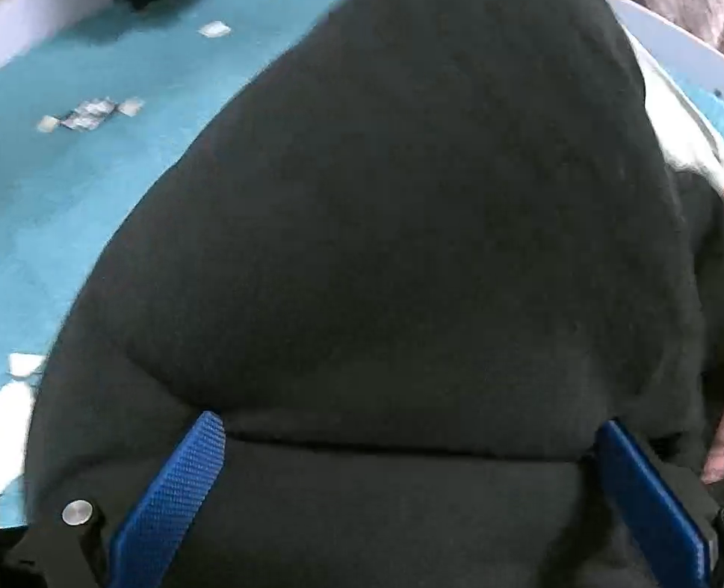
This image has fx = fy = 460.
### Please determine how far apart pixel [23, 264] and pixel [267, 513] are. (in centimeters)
roughly 44.4 cm

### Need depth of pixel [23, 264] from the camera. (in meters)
roughly 0.383 m

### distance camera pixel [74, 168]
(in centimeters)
roughly 45.6 cm

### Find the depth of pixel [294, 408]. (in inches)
roughly 4.4 in

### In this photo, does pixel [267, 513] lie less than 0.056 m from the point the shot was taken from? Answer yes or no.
no

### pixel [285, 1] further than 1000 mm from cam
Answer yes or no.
no

